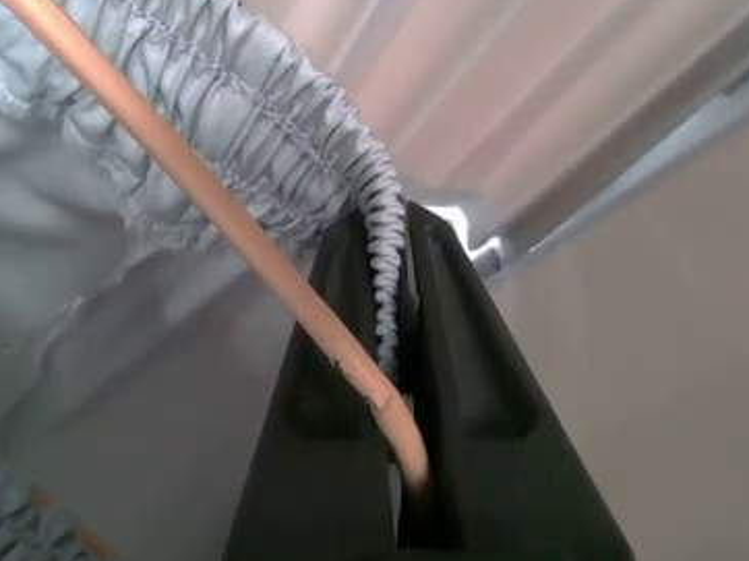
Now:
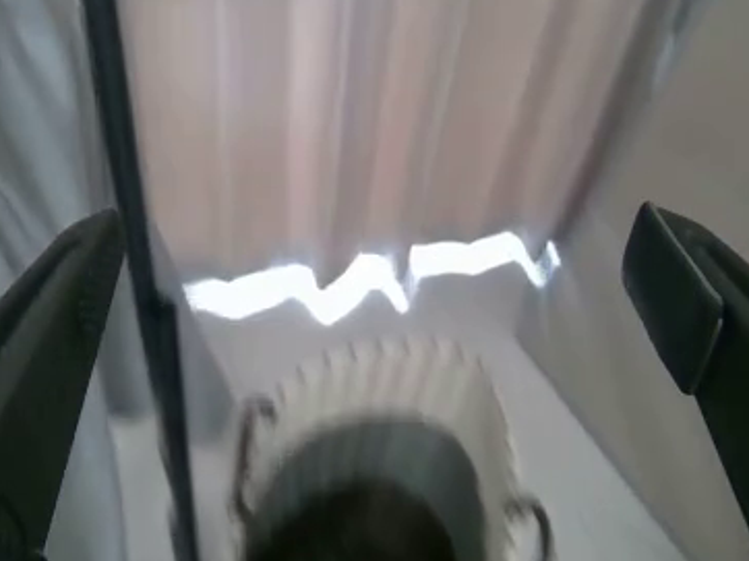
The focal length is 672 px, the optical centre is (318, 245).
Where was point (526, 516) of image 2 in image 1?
out of view
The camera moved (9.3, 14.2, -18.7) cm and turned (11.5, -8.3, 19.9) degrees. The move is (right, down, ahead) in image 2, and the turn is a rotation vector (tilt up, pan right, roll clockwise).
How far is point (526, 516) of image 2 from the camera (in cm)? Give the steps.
In image 1: out of view, so can't triangulate
Depth ≈ 71.6 cm
